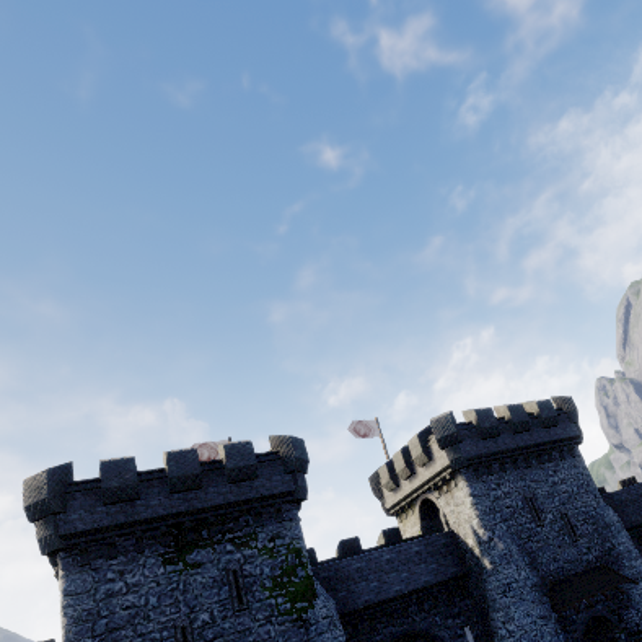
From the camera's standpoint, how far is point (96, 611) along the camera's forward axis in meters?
20.6

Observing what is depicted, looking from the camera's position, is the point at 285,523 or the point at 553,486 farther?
the point at 553,486

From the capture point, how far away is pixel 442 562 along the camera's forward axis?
27.9 meters

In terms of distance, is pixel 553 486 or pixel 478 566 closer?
pixel 478 566

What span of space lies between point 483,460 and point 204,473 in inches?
614

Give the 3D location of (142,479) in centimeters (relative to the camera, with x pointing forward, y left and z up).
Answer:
(2339, 757, -706)

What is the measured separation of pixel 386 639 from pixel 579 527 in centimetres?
1342

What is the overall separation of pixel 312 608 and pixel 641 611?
1915 cm

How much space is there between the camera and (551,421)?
104ft

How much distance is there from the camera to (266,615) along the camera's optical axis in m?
21.8

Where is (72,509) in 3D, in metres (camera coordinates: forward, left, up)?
(22.12, 9.89, -7.81)

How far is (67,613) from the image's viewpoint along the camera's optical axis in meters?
20.4

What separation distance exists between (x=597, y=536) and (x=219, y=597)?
73.1 feet

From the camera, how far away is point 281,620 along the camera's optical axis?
859 inches

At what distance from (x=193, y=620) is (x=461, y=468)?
1586 cm

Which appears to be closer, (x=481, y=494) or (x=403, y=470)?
(x=481, y=494)

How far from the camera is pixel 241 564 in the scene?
22.8 metres

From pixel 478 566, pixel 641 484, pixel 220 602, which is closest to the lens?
pixel 220 602

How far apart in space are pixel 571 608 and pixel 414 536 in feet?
33.8

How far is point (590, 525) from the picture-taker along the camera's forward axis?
2886cm

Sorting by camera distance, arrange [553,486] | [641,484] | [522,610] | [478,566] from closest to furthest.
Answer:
1. [522,610]
2. [478,566]
3. [553,486]
4. [641,484]

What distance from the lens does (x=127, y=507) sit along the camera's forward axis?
2266 centimetres

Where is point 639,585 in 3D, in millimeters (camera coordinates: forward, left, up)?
(26401, -18580, -15409)
